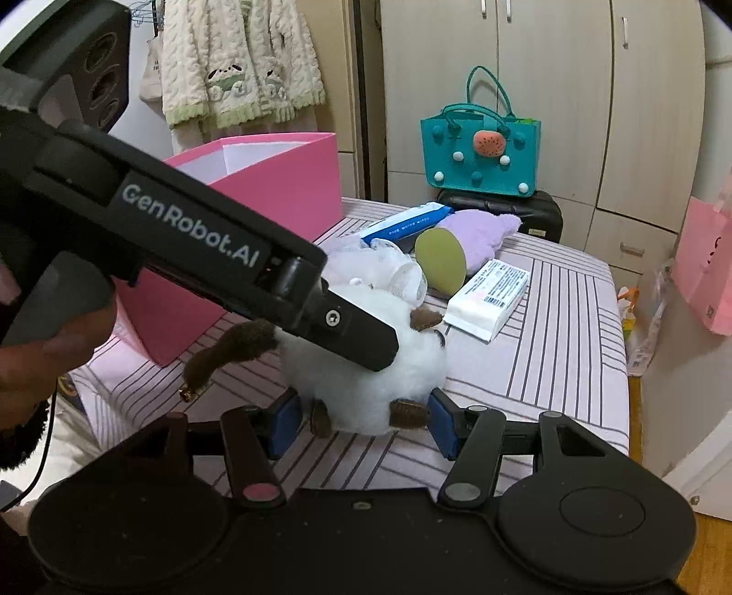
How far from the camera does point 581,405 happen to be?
18.1 cm

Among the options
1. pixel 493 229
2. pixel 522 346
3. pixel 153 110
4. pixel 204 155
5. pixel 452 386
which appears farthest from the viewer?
pixel 153 110

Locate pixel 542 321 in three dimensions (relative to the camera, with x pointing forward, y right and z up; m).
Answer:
(0.246, 0.146, -0.004)

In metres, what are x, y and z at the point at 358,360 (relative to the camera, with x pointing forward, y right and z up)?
(0.116, -0.001, -0.015)

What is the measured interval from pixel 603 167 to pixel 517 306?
2.844 ft

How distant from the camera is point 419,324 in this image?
13.9 cm

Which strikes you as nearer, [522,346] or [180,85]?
[522,346]

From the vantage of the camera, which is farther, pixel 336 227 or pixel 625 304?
pixel 625 304

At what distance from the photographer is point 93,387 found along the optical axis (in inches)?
8.16

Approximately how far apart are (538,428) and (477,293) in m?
0.17

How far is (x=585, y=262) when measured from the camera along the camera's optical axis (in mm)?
315

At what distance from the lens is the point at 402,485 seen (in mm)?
155

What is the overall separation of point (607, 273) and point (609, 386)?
0.578 ft

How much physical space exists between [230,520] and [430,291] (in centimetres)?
24.4

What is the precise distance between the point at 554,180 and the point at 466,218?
2.540 feet

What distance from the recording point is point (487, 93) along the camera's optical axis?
0.76 m

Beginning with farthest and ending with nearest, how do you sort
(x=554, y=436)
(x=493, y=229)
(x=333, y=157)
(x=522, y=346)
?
(x=333, y=157) > (x=493, y=229) > (x=522, y=346) > (x=554, y=436)

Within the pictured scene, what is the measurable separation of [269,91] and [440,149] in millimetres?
561

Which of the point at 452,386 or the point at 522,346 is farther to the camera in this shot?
the point at 522,346

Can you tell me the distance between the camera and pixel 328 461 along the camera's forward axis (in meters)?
0.17

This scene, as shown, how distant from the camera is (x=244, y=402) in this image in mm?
201

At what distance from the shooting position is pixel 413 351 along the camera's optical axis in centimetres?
13.3

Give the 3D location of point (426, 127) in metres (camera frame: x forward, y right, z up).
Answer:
(0.740, 0.161, 0.467)
